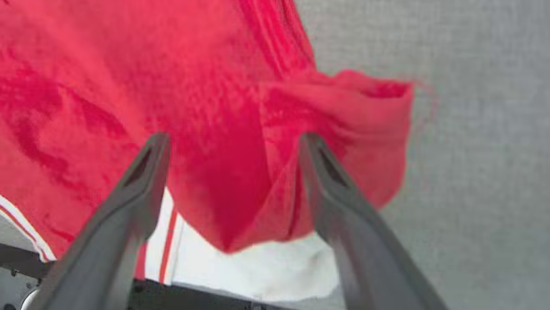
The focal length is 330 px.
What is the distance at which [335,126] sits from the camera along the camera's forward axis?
0.542 feet

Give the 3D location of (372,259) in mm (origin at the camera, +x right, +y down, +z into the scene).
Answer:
(19, 21, 72)

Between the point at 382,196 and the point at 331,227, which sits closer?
the point at 331,227

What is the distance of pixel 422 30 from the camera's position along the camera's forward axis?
168 mm

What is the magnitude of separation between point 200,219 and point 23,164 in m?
0.114

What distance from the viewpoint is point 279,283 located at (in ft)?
0.595

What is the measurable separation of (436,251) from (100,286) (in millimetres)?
170

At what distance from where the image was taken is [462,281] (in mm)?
185

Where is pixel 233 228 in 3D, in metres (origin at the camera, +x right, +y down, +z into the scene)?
(-0.022, 0.039, 0.177)

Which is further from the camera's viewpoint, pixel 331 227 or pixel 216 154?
pixel 216 154

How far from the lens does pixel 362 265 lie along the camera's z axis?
0.237 feet

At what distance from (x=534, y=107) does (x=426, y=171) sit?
0.189 feet

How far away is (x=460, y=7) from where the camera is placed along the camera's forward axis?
0.166 meters

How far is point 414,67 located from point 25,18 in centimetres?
21.4

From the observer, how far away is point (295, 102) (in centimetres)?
16.4

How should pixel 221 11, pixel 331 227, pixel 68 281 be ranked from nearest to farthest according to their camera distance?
pixel 68 281 < pixel 331 227 < pixel 221 11

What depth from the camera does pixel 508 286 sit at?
18.4cm

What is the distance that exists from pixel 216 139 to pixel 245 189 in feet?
0.098

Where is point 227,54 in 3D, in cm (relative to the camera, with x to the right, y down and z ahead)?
(-2.4, -5.2, 16.6)

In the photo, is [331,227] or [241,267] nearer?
[331,227]

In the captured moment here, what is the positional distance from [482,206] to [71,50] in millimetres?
228

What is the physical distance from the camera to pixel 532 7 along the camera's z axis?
0.164 meters

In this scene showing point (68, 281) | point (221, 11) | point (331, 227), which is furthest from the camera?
point (221, 11)
